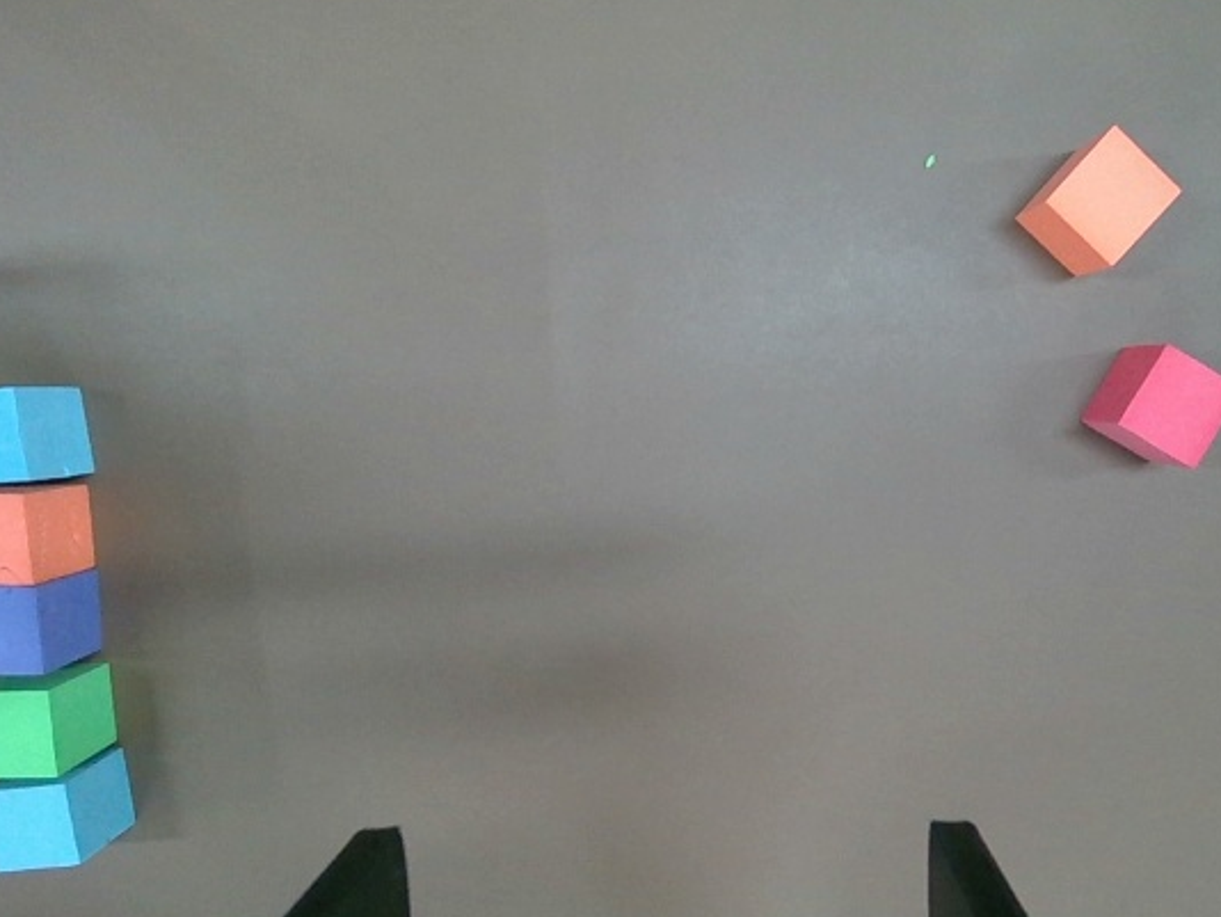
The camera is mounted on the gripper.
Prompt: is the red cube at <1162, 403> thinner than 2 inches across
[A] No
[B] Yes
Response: [A]

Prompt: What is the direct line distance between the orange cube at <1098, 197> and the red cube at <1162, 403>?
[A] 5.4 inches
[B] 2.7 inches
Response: [A]

